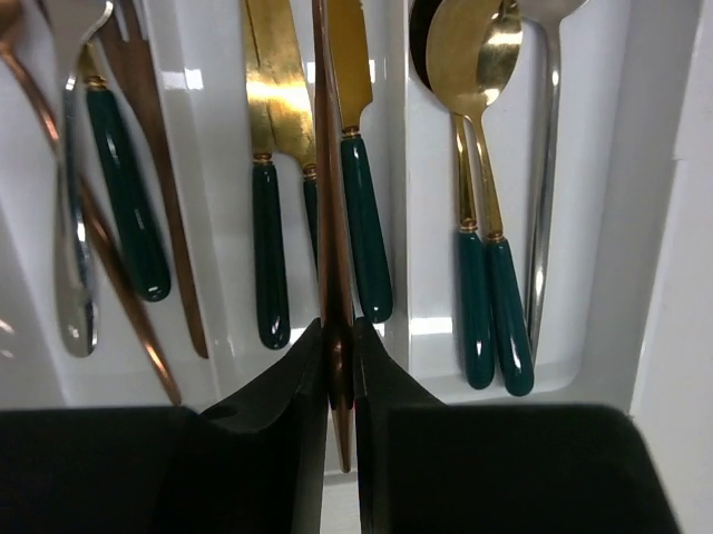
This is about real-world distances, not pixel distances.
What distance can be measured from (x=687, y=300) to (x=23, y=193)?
0.319m

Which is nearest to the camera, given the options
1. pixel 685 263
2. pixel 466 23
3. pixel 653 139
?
pixel 466 23

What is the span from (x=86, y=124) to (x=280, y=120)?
7.1 centimetres

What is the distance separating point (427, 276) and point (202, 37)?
0.438 ft

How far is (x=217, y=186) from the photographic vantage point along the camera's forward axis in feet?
0.586

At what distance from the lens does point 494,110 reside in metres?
0.183

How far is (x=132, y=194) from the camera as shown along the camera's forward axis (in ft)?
0.551

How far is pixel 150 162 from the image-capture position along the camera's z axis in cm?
17.1

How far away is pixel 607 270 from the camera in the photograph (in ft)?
0.686

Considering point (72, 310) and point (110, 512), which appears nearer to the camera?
point (110, 512)

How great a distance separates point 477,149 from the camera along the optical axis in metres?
0.185

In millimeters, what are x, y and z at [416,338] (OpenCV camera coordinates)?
(28, 34, 216)

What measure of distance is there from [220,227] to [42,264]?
7.5cm

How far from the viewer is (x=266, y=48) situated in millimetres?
162

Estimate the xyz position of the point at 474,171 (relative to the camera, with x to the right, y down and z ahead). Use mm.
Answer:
(49, -42, 188)

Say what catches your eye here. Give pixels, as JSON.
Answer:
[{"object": "slim copper utensil", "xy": [330, 167]}]

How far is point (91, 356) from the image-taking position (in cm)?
19.8

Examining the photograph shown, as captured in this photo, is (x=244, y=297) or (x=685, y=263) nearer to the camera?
(x=244, y=297)
